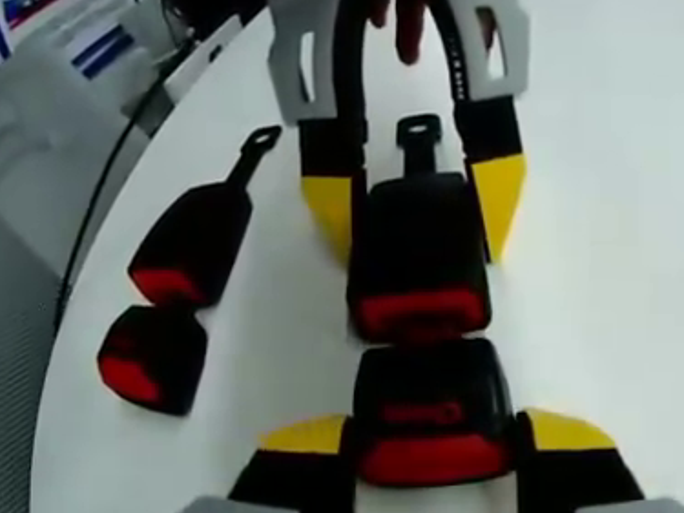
Determine whether the spot at pixel (314,342) is positioned farther from the camera than the spot at pixel (145,61).
[A] No [B] Yes
Answer: A
I need to know which of the spot at pixel (141,62) and the spot at pixel (653,285) is farther from the camera.
[A] the spot at pixel (141,62) [B] the spot at pixel (653,285)
Answer: A
Tell me the distance from the camera to the spot at pixel (230,108).
[A] 0.521 metres [B] 0.142 metres [C] 0.338 metres [D] 0.219 metres
Answer: C
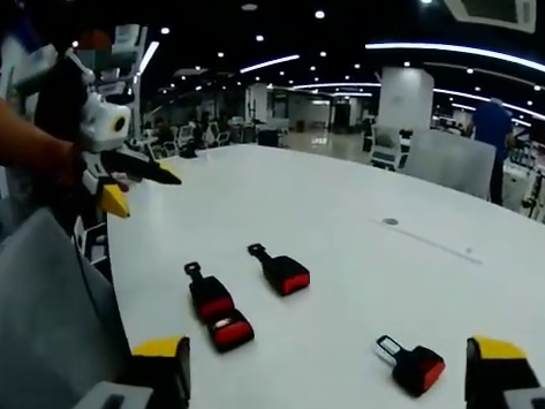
Determine whether the spot at pixel (299,315) is positioned farther from the camera than the spot at pixel (235,136).
[A] Yes [B] No
Answer: B
I need to know which of the spot at pixel (265,292) and the spot at pixel (373,92) is farther from the camera.
[A] the spot at pixel (373,92) [B] the spot at pixel (265,292)
Answer: A
Tell me the distance from the camera to the spot at pixel (229,172).
[A] 0.305 metres [B] 0.571 metres [C] 0.163 metres [D] 1.067 metres
Answer: D
